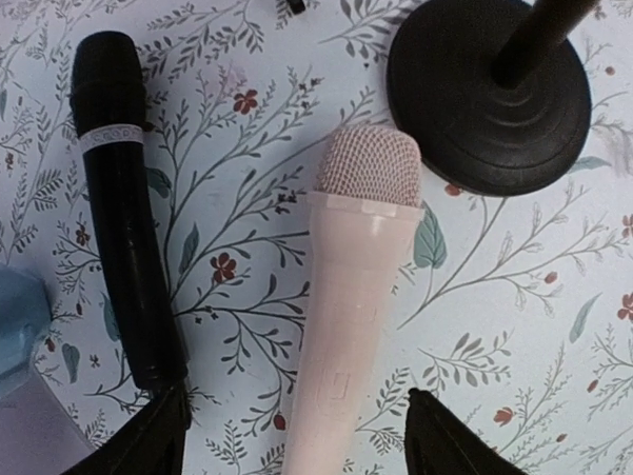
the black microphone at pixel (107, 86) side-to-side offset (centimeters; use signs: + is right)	-9.8
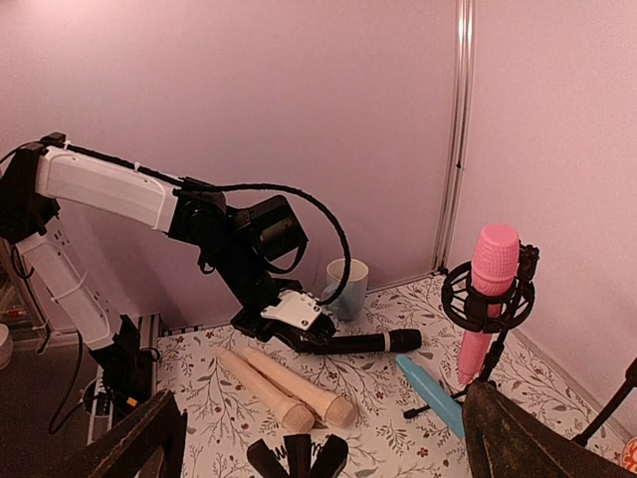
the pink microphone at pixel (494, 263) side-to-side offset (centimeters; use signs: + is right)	+15.0
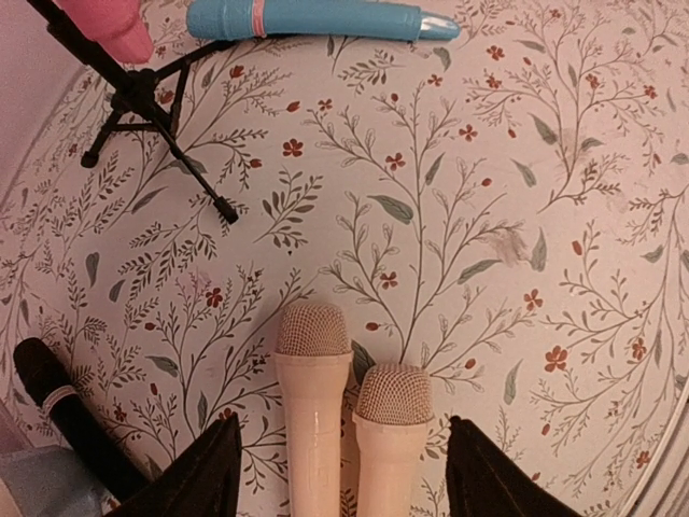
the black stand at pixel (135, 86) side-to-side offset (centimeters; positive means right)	-14.9
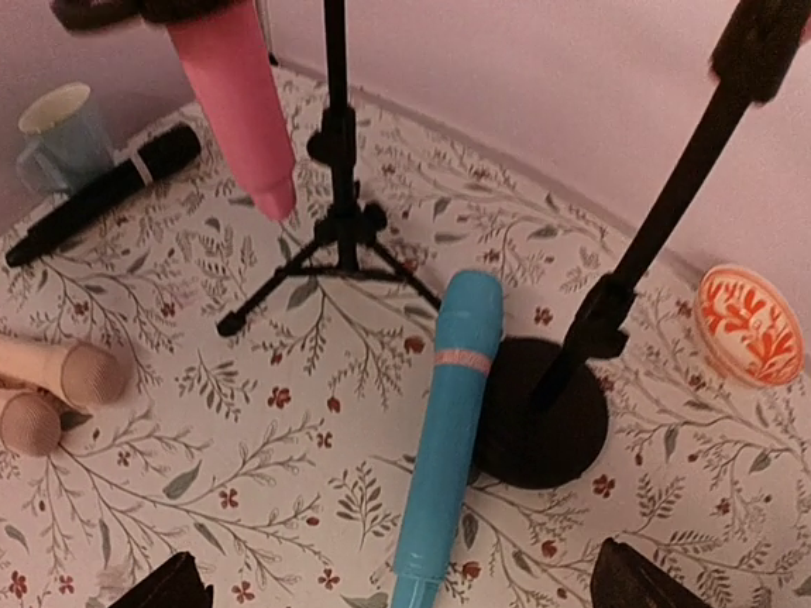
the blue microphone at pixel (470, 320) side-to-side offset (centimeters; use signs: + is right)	+4.7
